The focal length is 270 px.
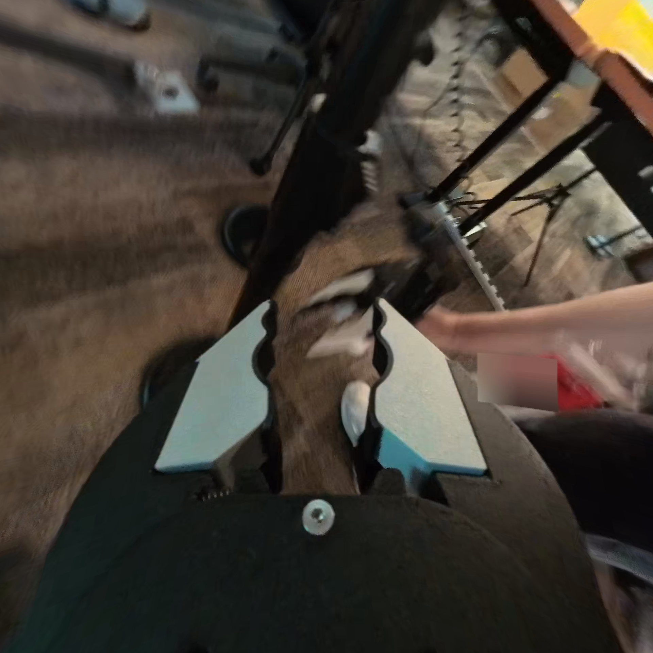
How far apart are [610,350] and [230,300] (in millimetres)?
698

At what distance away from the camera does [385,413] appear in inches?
2.93

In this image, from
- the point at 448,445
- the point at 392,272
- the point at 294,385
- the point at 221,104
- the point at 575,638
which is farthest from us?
the point at 221,104

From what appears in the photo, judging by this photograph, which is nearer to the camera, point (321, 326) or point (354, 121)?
point (354, 121)

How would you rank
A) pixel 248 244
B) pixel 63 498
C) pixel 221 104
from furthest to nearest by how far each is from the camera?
pixel 221 104 > pixel 248 244 > pixel 63 498

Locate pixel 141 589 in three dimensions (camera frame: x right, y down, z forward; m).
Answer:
(-0.028, 0.041, 0.042)

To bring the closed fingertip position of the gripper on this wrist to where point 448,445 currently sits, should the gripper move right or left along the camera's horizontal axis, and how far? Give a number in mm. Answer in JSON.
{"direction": "right", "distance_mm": 30}

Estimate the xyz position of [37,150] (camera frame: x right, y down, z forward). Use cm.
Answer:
(-66.9, -40.7, 63.5)

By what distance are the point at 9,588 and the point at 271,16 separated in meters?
2.132

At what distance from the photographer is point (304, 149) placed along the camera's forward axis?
18.7cm

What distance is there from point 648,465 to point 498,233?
1522 millimetres

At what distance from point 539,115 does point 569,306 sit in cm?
356.3

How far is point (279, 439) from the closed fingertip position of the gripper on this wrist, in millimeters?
569

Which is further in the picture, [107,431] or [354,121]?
[107,431]

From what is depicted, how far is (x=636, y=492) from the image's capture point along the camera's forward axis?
0.326m

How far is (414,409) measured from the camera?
7.5 centimetres

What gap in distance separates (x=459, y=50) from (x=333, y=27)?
307.1cm

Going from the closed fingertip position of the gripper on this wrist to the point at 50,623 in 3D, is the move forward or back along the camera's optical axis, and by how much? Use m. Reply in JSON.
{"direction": "back", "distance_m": 0.111}

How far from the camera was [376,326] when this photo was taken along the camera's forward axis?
0.405ft

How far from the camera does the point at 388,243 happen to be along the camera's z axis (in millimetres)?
1086

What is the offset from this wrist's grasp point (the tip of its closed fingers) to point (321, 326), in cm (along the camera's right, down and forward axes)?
(-1.4, 1.4, 63.9)

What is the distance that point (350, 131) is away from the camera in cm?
17.4

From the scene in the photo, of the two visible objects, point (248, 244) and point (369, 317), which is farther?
point (248, 244)

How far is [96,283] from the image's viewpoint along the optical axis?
586 mm

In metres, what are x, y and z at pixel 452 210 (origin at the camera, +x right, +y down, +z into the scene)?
(0.606, -0.557, 1.318)

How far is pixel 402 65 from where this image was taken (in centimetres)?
17.2

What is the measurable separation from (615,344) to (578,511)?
24.5 cm
